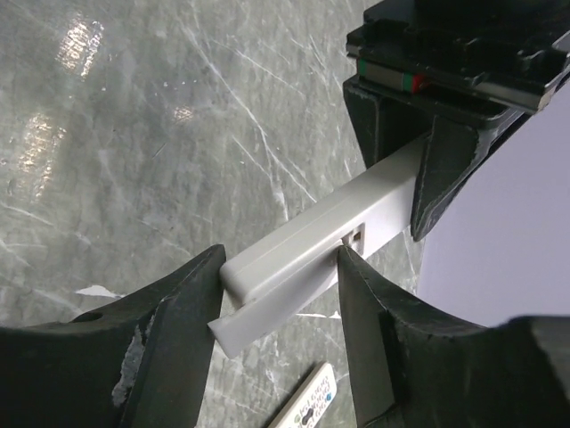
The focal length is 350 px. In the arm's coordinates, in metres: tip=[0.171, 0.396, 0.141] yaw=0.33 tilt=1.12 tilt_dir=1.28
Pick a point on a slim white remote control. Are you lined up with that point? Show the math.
Slim white remote control: at (305, 407)
Spot straight below the gripper: (279, 255)
Error right in the picture ~ 0.170 m
Error up in the picture ~ -0.201 m
Picture right, in the arm's axes = (cos(yaw), sin(yaw)) = (cos(0.33), sin(0.33)) = (0.946, 0.324)
Picture up, in the arm's axes = (-sin(yaw), cos(yaw)) = (-0.324, 0.946)
Move = error right * picture right + error up * picture up = 0.170 * (0.946, 0.324) + (-0.201) * (-0.324, 0.946) = (0.226, -0.135) m
Goal = tip + move = (0.171, 0.396) + (0.226, -0.135) = (0.397, 0.261) m
Distance to move = sqrt(0.226**2 + (-0.135)**2) = 0.263 m
Lined up (within 0.02 m)? 0.263 >= 0.02, so no
